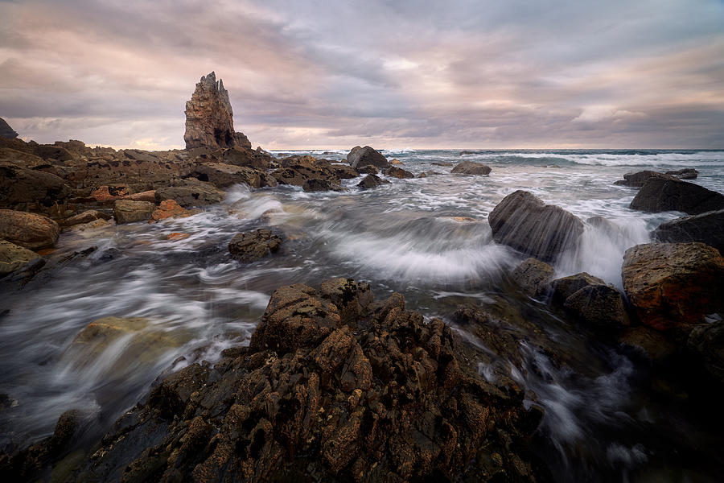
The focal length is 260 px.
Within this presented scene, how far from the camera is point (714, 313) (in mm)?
3471

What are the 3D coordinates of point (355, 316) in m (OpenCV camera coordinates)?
(-0.09, 0.96, 3.31)

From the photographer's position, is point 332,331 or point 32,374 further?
point 32,374

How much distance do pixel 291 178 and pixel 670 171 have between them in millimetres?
33366

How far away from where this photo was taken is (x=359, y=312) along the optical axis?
11.0 feet

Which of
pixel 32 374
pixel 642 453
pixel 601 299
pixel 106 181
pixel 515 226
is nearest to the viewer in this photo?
pixel 642 453

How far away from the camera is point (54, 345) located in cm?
350

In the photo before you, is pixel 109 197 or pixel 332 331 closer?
pixel 332 331

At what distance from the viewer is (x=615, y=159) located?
145 ft

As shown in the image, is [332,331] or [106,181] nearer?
[332,331]

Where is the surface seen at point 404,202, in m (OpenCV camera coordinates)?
(2.35, -2.17, 14.38)

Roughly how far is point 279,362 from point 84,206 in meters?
13.4

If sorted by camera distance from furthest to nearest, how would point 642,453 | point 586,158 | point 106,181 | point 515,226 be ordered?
point 586,158 → point 106,181 → point 515,226 → point 642,453

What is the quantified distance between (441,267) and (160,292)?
235 inches

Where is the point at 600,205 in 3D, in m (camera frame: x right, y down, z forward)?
(11.10, -1.67, 12.02)

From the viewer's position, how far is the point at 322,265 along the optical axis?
6.64 meters

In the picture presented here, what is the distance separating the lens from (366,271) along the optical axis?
20.5 feet

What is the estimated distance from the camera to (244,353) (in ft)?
9.16

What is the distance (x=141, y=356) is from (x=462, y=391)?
3.67m

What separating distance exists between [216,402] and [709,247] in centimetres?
661

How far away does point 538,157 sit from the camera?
5212 centimetres

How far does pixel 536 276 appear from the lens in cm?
500

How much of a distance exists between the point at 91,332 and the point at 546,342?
612 centimetres
